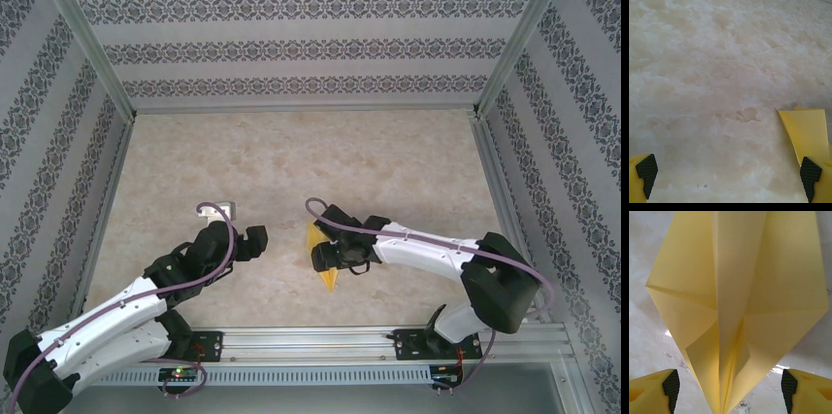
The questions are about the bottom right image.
(1) To center the paper plane at (x=772, y=287) on the gripper's axis, what sideways and vertical motion is required in cm?
Solution: Right by 3 cm, then up by 4 cm.
(2) How far away along the pointing direction is the paper plane at (x=772, y=287) from the gripper fingertips in cm?
Solution: 3 cm.
